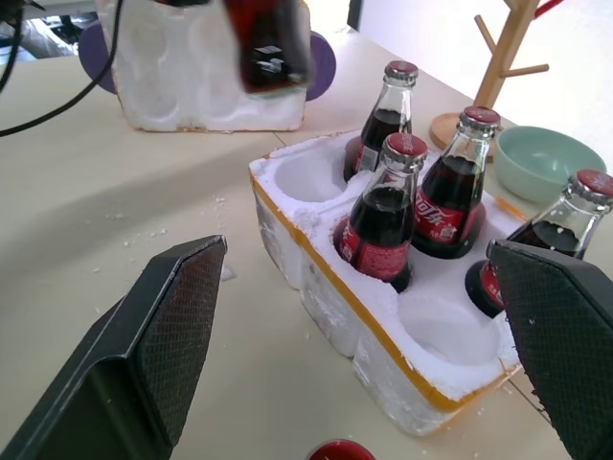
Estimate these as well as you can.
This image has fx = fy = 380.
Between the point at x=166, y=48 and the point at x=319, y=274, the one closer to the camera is the point at x=319, y=274.
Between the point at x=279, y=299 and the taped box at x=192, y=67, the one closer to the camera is the point at x=279, y=299.
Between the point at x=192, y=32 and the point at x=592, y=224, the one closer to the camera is the point at x=592, y=224.
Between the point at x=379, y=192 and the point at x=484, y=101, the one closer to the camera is the point at x=379, y=192.
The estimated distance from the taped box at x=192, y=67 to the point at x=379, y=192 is 353 millimetres.
